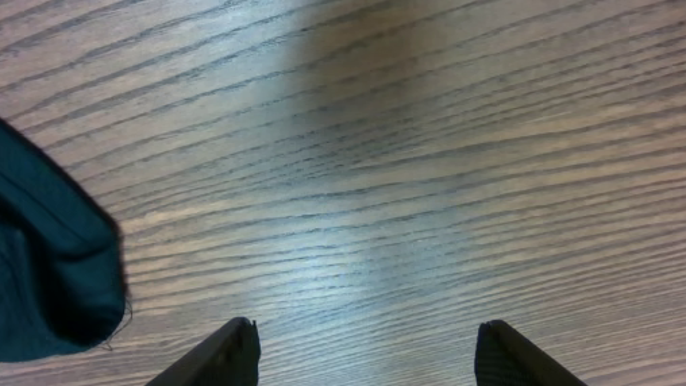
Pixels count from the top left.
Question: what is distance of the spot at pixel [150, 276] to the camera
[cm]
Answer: Approx. 21.6 centimeters.

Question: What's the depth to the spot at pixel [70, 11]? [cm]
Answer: Approx. 16.0 centimeters.

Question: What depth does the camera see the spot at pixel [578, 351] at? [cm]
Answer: Approx. 24.3 centimeters.

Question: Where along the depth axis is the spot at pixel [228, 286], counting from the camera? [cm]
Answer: Approx. 21.9 centimeters.

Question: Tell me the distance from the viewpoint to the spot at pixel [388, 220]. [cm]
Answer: Approx. 20.1 centimeters.

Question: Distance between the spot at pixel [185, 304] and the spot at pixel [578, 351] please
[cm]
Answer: Approx. 21.6 centimeters.

